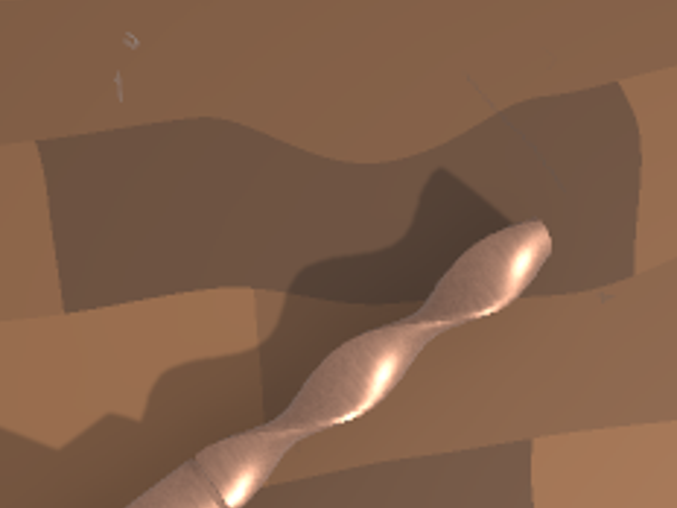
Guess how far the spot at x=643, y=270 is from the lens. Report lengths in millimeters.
roughly 174 millimeters

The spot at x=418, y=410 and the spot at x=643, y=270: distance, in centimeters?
roughly 4 centimeters

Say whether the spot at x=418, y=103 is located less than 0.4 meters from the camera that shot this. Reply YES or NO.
YES

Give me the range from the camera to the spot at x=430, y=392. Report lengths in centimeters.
roughly 17 centimeters

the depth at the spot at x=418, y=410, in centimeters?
roughly 17 centimeters

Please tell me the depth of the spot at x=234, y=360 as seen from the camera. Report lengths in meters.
roughly 0.17 meters

